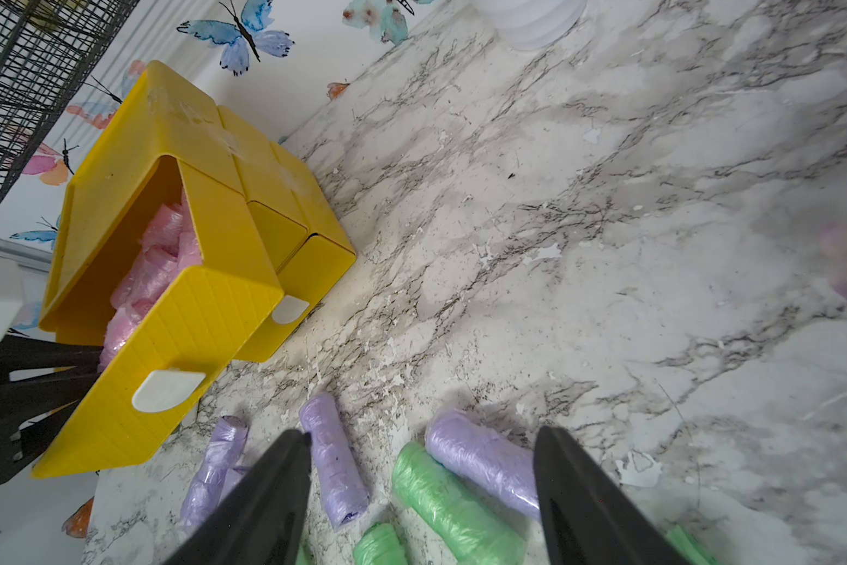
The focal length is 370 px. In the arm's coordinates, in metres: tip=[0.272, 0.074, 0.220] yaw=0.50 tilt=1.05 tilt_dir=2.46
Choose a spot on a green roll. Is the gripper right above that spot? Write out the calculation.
Green roll: at (375, 551)
Going straight down, the gripper lands at: (583, 448)
Gap right in the image ≈ -0.160 m
Gap up in the image ≈ -0.070 m
Image right, in the arm's axes = (cos(yaw), sin(yaw)) = (cos(0.50), sin(0.50)) = (0.878, 0.479)
Image up, in the arm's axes = (-sin(yaw), cos(yaw)) = (-0.479, 0.878)
Move = gap right × image right + gap up × image up = -0.160 × (0.878, 0.479) + (-0.070) × (-0.479, 0.878) = (-0.107, -0.138) m
Goal = tip + move = (0.272, 0.074) + (-0.107, -0.138) = (0.165, -0.064) m
Length of the move = √((-0.107)² + (-0.138)²) = 0.175 m
Lined up (within 0.02 m)? 0.175 ≥ 0.02, so no
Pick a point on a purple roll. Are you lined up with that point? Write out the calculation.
Purple roll: at (470, 449)
Going straight down, the gripper lands at: (583, 448)
Gap right in the image ≈ -0.072 m
Gap up in the image ≈ -0.002 m
Image right, in the arm's axes = (cos(yaw), sin(yaw)) = (cos(0.50), sin(0.50)) = (0.878, 0.479)
Image up, in the arm's axes = (-sin(yaw), cos(yaw)) = (-0.479, 0.878)
Move = gap right × image right + gap up × image up = -0.072 × (0.878, 0.479) + (-0.002) × (-0.479, 0.878) = (-0.062, -0.036) m
Goal = tip + move = (0.272, 0.074) + (-0.062, -0.036) = (0.210, 0.038) m
Length of the move = √((-0.062)² + (-0.036)²) = 0.072 m
Lined up (within 0.02 m)? 0.072 ≥ 0.02, so no
